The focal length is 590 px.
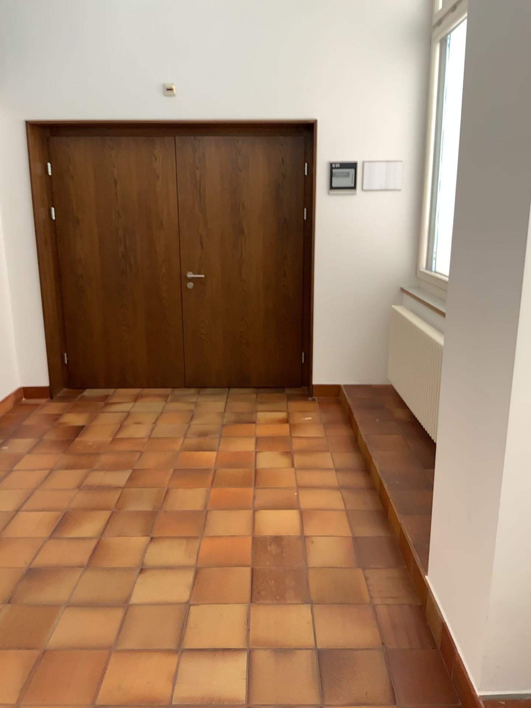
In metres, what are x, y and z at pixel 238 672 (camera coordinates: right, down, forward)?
(-0.09, 1.14, 2.08)

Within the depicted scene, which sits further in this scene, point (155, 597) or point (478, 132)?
point (155, 597)

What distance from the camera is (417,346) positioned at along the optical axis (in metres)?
3.98

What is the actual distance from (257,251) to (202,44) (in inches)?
63.2

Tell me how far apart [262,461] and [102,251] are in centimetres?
238

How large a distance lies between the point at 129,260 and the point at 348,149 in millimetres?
1992

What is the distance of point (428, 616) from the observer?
2316 mm

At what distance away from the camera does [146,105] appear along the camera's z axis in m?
4.47

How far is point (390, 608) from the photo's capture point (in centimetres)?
239

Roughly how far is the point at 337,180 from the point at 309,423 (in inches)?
74.1

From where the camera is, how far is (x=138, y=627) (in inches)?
89.8

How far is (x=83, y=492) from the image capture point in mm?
3352

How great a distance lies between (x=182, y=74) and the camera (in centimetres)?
443

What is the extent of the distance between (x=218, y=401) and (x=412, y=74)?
2.93 metres

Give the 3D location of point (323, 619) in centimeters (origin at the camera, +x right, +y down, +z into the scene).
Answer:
(23, 107, 233)

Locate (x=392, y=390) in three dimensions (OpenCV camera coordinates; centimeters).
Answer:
(102, 35, 470)

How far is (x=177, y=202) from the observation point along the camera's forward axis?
16.1 feet

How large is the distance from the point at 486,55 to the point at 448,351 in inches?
34.2

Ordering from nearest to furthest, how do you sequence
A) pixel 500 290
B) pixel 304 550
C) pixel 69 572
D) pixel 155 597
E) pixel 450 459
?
pixel 500 290 < pixel 450 459 < pixel 155 597 < pixel 69 572 < pixel 304 550

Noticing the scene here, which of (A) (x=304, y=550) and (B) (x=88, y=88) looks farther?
(B) (x=88, y=88)

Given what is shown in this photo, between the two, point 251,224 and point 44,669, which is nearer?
point 44,669

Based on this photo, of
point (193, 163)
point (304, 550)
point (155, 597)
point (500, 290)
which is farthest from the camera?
point (193, 163)

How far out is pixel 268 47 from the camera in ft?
14.4
